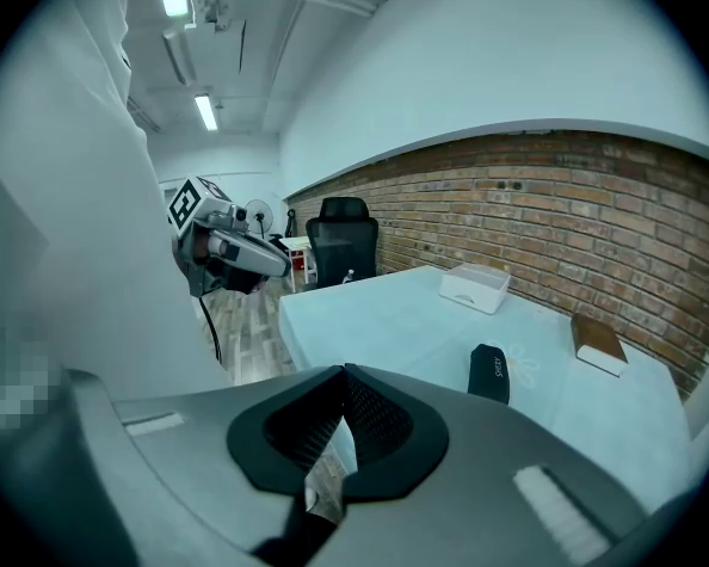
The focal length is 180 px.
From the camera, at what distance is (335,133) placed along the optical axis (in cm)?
137.3

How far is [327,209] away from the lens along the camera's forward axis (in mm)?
1130

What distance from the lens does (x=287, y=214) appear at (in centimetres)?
364.9

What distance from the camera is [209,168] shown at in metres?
2.835

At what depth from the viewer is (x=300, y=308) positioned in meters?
0.547

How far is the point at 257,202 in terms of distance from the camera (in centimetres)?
347.4

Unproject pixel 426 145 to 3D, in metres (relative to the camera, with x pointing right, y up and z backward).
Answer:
(0.388, 0.728, -0.780)

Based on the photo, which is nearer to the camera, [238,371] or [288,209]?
[238,371]

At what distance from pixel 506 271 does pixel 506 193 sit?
13.10 inches

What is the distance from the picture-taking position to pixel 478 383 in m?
0.237

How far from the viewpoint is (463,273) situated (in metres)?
0.598

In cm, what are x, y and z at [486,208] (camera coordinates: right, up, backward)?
(59.7, 33.5, -68.0)

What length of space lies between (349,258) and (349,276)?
0.127 m

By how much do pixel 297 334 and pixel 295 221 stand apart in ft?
11.804

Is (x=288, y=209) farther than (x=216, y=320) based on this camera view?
Yes

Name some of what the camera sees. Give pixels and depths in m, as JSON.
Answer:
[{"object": "office chair", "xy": [346, 248], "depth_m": 1.205}]

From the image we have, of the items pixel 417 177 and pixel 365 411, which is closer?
pixel 365 411

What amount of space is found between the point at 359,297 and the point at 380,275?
866 millimetres
